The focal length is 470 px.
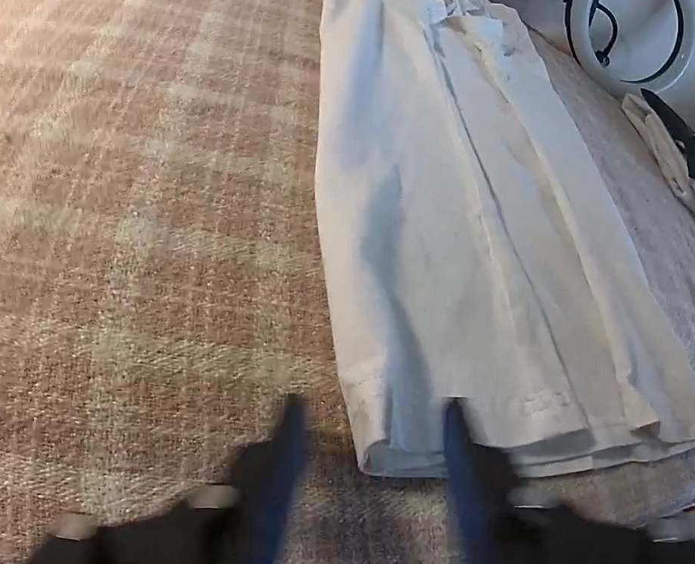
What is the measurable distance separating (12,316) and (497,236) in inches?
7.70

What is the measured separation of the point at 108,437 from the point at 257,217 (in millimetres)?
95

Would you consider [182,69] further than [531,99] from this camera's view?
No

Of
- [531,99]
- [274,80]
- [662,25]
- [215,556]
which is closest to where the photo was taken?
[215,556]

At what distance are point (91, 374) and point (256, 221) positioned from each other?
0.082m

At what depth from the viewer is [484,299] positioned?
18.4cm

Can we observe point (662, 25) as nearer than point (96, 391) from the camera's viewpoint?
No

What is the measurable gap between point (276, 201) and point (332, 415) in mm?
85

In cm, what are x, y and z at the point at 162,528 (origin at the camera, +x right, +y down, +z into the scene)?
(-3.3, 4.2, 6.8)

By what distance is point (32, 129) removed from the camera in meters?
0.147

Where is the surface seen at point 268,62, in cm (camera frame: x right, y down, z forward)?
(-4.2, -11.6, 22.6)

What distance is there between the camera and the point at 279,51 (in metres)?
0.235

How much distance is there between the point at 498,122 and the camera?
0.288m

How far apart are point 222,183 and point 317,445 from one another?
0.102m

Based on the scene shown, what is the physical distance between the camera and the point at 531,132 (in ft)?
0.982

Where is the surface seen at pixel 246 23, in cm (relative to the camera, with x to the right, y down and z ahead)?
(-6.0, -15.1, 23.9)

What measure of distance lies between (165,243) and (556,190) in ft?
0.753

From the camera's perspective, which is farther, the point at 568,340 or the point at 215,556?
the point at 568,340

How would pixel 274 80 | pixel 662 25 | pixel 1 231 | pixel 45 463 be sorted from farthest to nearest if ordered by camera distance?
pixel 662 25, pixel 274 80, pixel 1 231, pixel 45 463

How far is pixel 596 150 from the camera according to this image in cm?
39.1

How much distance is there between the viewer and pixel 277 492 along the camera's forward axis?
0.267 ft

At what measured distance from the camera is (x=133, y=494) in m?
0.105

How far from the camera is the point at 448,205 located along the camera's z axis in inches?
8.26
